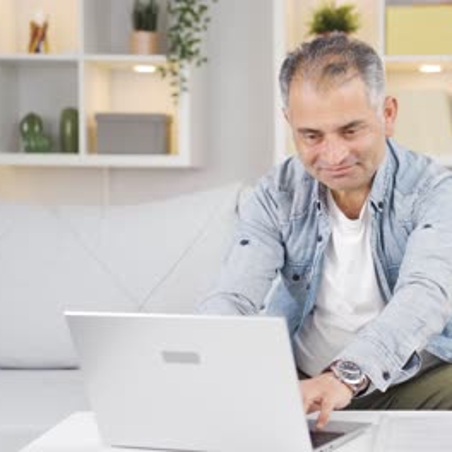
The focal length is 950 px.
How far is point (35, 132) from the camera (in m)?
3.16
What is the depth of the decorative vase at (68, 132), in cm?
315.2
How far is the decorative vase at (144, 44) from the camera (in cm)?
310.9
